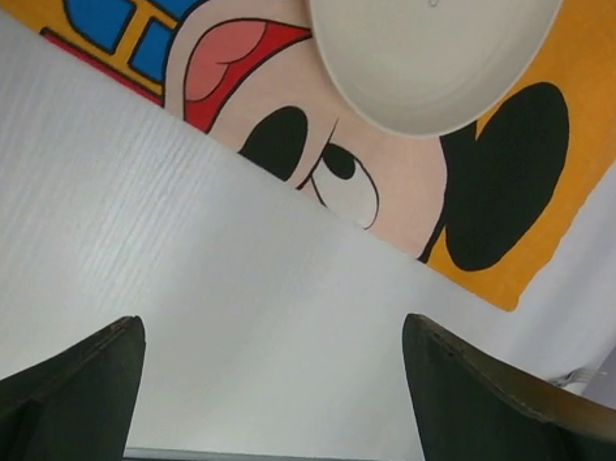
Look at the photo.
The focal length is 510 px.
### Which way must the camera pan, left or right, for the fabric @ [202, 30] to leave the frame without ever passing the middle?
right

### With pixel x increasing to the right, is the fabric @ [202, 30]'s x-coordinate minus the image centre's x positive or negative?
negative

